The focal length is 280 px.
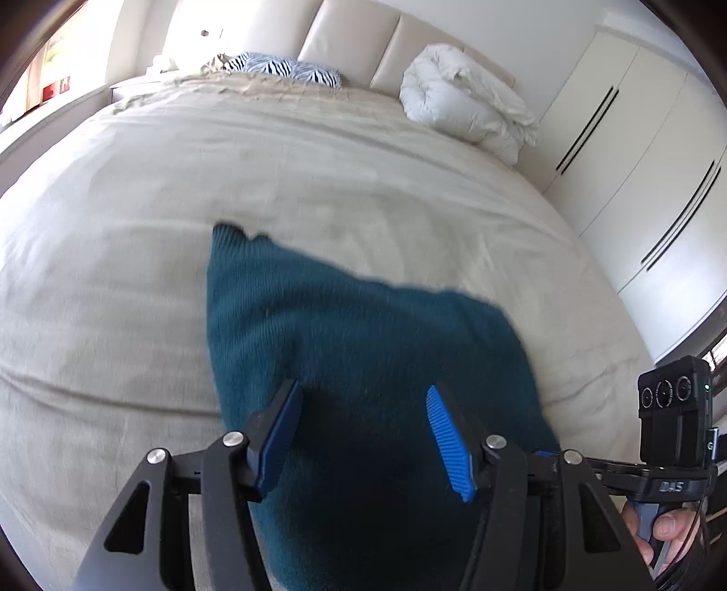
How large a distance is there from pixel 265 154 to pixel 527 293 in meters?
0.424

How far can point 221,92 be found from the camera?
0.492 m

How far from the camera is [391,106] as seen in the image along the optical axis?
1.048 m

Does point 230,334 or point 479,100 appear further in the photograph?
point 479,100

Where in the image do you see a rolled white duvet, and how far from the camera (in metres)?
(464, 109), 0.853 metres

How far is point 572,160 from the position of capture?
4.346 feet

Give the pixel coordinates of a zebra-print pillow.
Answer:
[286,71]

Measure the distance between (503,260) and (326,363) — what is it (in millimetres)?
371

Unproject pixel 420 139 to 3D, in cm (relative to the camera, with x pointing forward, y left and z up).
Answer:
(70.5, -17.7, 51.7)

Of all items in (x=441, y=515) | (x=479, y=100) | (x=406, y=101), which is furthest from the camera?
(x=406, y=101)

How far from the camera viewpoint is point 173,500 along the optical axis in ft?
0.164

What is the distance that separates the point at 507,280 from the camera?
0.362 metres

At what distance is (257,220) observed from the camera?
233 millimetres

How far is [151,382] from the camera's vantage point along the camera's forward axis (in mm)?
118

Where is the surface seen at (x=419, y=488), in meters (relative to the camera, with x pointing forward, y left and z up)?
(0.113, -0.028, -0.085)

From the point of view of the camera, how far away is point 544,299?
1.248 ft

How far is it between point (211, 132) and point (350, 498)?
1.553ft

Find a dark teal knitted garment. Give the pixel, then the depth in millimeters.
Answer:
(355, 346), 145 millimeters

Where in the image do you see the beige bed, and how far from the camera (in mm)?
(227, 173), 261 mm

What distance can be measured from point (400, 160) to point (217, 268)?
1.540ft

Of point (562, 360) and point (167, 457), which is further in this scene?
point (562, 360)
